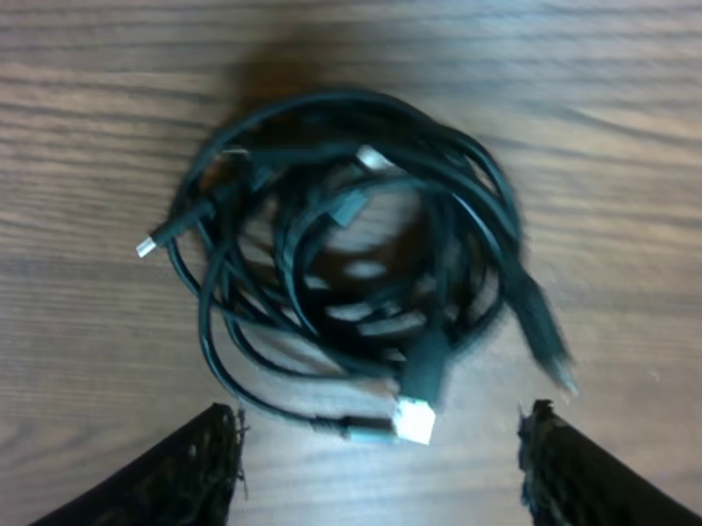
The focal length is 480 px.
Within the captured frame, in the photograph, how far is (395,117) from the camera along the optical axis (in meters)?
0.16

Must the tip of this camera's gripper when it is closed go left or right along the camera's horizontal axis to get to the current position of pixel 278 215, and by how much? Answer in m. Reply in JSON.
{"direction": "left", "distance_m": 0.033}

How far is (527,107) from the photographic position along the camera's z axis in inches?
6.41

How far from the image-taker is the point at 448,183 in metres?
0.16

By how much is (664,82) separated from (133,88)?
0.18 meters

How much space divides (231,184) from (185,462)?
11.6 centimetres

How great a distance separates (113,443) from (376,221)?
176 mm

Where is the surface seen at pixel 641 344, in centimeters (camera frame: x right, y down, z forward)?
(13.1, 3.7, 20.4)

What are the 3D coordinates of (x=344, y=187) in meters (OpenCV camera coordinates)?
(-0.002, -0.026, 0.164)

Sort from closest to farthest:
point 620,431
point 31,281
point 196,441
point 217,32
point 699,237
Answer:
point 196,441, point 217,32, point 699,237, point 31,281, point 620,431

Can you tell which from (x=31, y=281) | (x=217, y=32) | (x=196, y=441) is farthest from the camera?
(x=31, y=281)

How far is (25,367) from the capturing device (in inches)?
8.82

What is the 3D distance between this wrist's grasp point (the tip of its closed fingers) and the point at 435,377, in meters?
0.08

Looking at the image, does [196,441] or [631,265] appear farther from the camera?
[631,265]

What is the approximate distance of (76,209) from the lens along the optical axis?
18.8 cm

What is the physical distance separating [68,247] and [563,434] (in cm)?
19.2

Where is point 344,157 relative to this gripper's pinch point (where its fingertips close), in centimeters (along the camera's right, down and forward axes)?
(-0.8, -7.0, 6.7)

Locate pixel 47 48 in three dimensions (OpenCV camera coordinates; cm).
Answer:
(-9.9, -7.1, 16.3)

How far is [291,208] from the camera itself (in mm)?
175

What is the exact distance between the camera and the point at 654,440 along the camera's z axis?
0.23 meters

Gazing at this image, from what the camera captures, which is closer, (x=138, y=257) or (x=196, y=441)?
(x=196, y=441)

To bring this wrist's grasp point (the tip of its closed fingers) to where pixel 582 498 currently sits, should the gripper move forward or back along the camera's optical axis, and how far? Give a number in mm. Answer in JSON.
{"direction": "back", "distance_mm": 27}

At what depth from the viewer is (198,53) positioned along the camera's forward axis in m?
0.16

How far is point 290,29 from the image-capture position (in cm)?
15.7

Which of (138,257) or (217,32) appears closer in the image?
(217,32)

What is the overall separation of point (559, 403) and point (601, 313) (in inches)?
2.06

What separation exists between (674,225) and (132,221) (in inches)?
8.39
